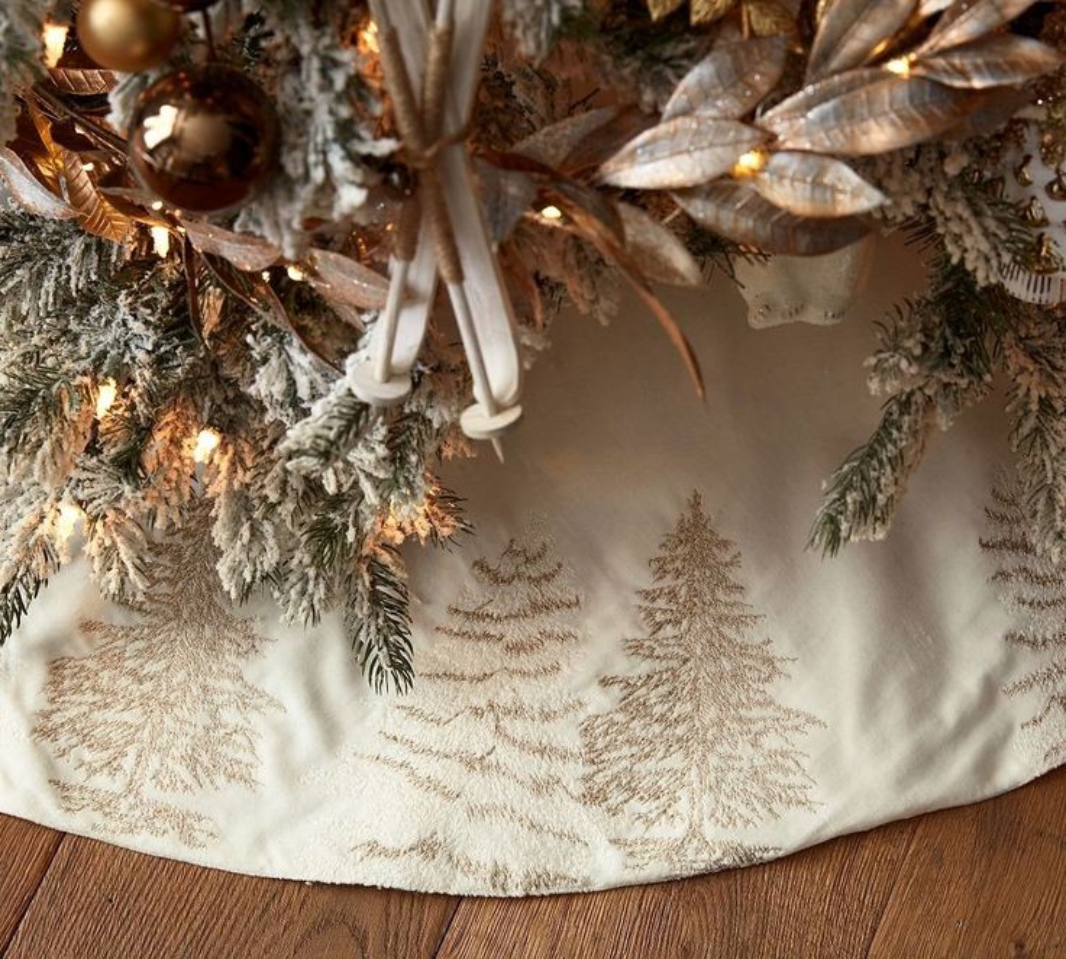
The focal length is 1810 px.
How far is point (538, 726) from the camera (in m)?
1.46
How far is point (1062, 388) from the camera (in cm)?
126.9
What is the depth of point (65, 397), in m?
1.25
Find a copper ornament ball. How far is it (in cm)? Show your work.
Location: (204, 139)
Opposite edges: (131, 164), (275, 115)
Size in the image = sqrt((275 - 131)^2 + (164 - 115)^2) = 152 px
Real size ≈ 8.3 cm
Depth = focal length * real size / size in the image = 1810 * 8.3 / 152 = 98.8 cm
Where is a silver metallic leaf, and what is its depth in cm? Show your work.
Location: (881, 118)
Opposite edges: (781, 139), (978, 96)
Size in the image = sqrt((978 - 781)^2 + (139 - 96)^2) = 202 px
Real size ≈ 11.3 cm
Depth = focal length * real size / size in the image = 1810 * 11.3 / 202 = 101.3 cm
